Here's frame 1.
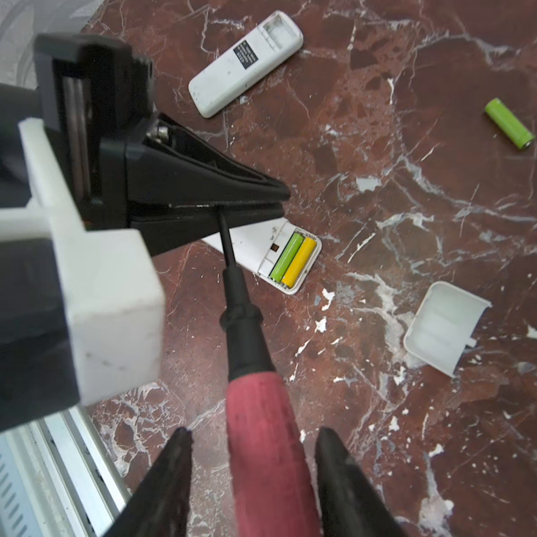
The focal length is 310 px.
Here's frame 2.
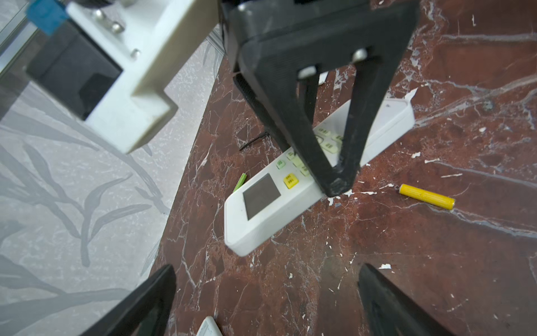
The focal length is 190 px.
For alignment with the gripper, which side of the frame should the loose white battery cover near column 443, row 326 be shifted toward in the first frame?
left
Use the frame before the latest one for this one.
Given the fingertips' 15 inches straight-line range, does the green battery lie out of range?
no
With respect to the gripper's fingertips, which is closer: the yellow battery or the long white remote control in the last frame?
long white remote control
